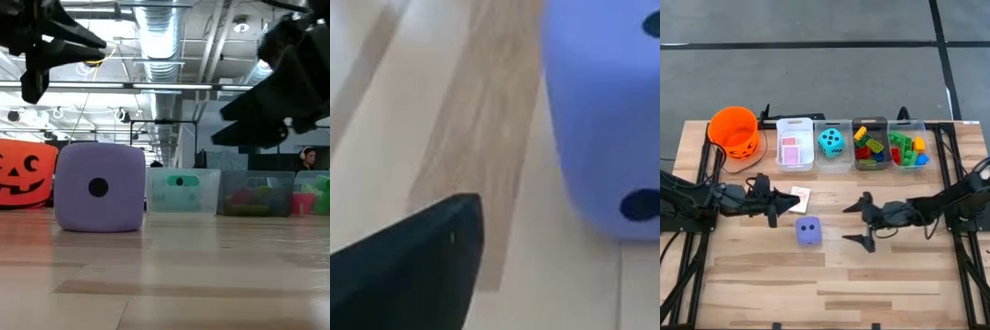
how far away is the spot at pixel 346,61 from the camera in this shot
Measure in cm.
36.6
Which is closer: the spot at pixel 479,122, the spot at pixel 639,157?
spot at pixel 639,157
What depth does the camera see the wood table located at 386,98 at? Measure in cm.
33.3
